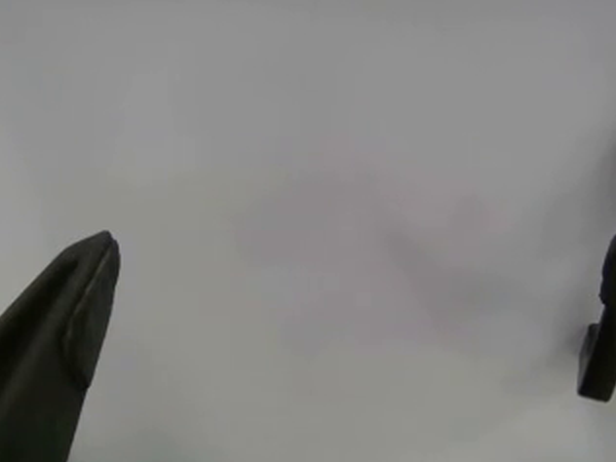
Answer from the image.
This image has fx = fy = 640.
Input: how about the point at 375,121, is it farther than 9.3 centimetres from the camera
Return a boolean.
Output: true
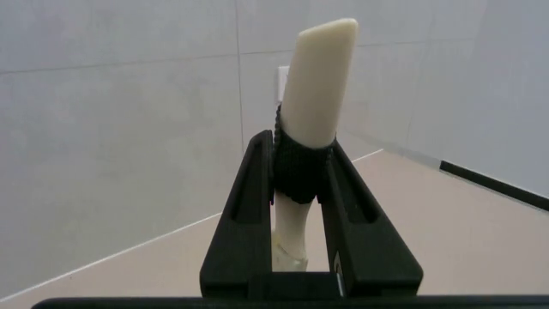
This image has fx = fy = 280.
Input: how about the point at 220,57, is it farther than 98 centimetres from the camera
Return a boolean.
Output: false
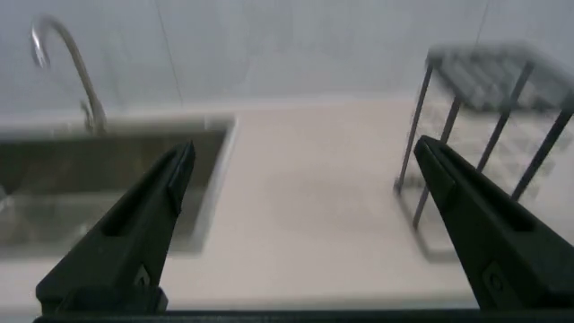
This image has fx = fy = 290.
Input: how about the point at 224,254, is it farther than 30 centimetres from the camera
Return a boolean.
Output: true
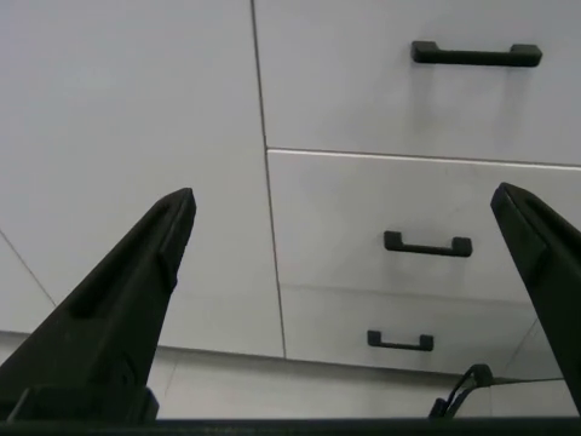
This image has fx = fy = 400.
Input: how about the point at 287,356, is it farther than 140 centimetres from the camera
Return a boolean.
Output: false
